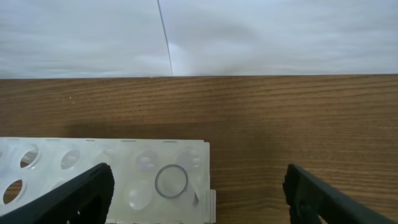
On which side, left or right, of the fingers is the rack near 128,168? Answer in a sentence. To center on the rack near 128,168, the arm must translate left.
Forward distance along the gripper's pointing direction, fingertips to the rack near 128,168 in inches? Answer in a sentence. Looking down the gripper's axis, the fingertips are behind the rack near 128,168 by 1.4 in.
